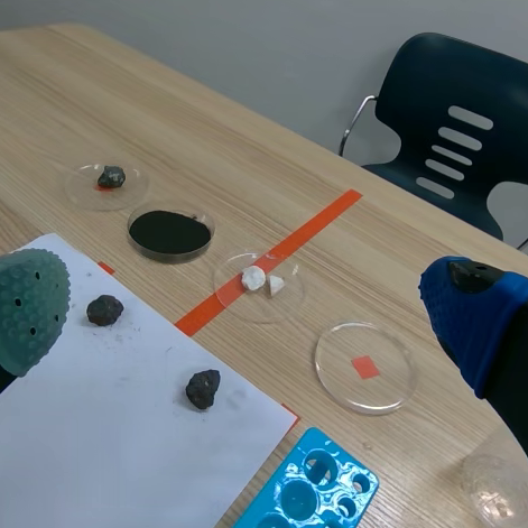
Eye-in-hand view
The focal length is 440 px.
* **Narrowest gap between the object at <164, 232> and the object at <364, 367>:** 18.4 centimeters
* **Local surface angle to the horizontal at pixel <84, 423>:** 0°
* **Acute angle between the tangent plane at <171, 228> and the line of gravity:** 89°
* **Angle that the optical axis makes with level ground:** 44°
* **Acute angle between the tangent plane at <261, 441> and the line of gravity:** 90°
